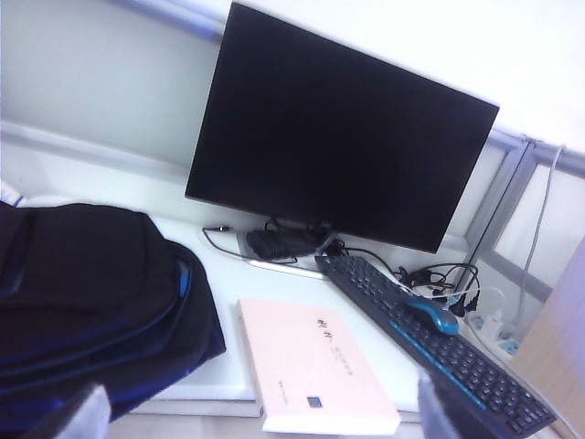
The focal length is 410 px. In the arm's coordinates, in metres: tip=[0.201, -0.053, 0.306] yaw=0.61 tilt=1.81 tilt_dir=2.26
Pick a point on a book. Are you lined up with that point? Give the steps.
Book: pixel (311, 365)
Spot straight below the gripper: below the image
Offset right in the image ~ 0.097 m
Offset up in the image ~ 0.360 m
Image right, in the arm's axes = (cos(yaw), sin(yaw)) = (cos(0.61), sin(0.61)) = (0.820, 0.573)
Image up, in the arm's axes = (-sin(yaw), cos(yaw)) = (-0.573, 0.820)
Move = offset right * image right + offset up * image up = 0.097 * (0.820, 0.573) + 0.360 * (-0.573, 0.820) = (-0.127, 0.351) m
Goal = tip + move = (0.201, -0.053) + (-0.127, 0.351) = (0.074, 0.298) m
Length of the move = sqrt((-0.127)**2 + 0.351**2) = 0.373 m
Lined up (within 0.02 m)? 0.373 >= 0.02, so no
